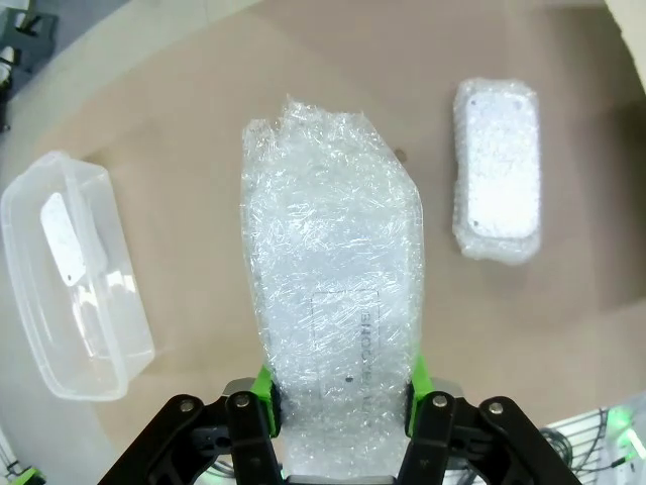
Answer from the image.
The distance between the lens and the spot at 478,215 is 12.2 in.
In this photo, of the spot at 605,157 and the wrapped clock located at 333,274, the more distant one is the spot at 605,157.
Looking at the spot at 486,190 and the spot at 513,303, what sits nearer the lens is the spot at 486,190.
In the comparison between the spot at 282,350 and the spot at 147,335, the closer to the camera is the spot at 282,350.
Straight-line distance, the spot at 478,215 to the wrapped clock located at 333,274: 9.7 in.
The distance from the camera to the spot at 272,73 is 15.2 in.
